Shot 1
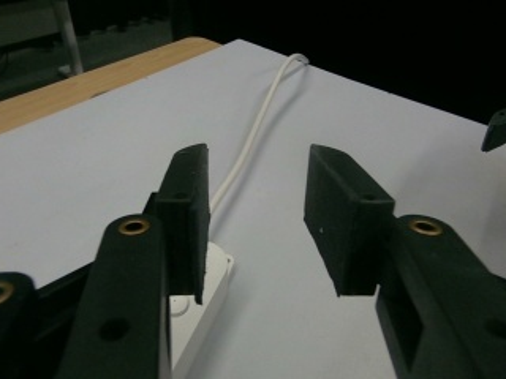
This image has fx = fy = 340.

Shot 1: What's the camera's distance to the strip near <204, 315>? 187 mm
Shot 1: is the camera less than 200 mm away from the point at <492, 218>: no
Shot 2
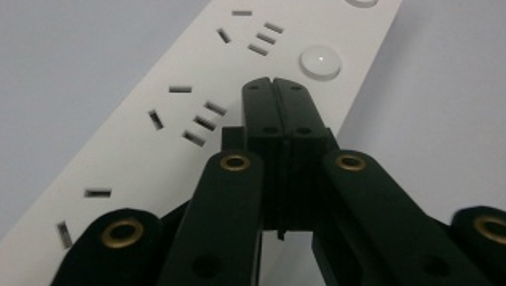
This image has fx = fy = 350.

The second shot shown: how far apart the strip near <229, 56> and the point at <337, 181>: 74 mm
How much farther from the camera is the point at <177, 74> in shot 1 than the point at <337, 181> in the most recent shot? 380 mm
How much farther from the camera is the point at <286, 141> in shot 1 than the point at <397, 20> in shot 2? 183 mm
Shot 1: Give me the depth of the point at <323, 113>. 417 mm
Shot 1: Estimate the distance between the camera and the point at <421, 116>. 432 mm
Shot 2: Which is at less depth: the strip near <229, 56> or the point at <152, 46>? the strip near <229, 56>
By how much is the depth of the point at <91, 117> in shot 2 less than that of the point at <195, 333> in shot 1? 31 mm
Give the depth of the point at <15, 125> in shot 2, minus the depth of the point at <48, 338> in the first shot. 83 mm
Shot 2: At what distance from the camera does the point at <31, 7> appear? 177 mm
